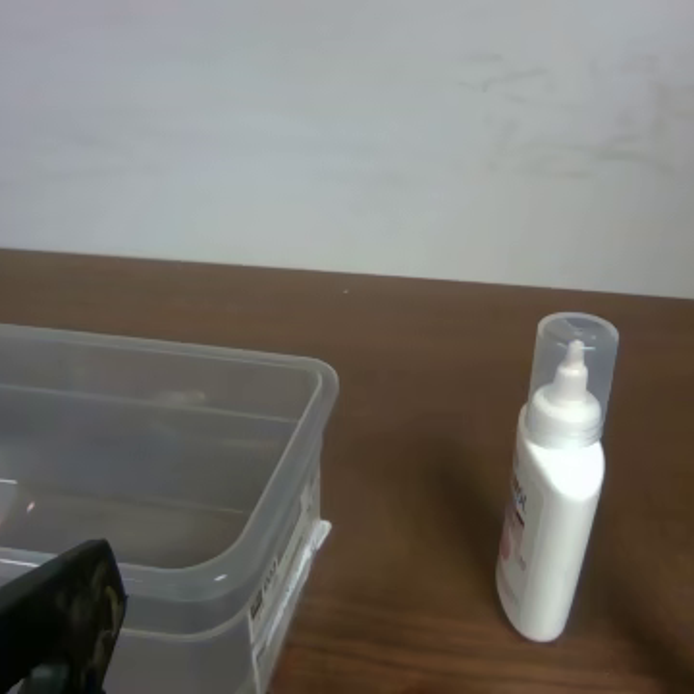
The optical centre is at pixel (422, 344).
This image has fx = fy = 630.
How many cm is the white squeeze bottle from the camera along each axis? The axes are x right, y down, z forward; give signed x, y, z. (4.9, 5.1, 23.4)
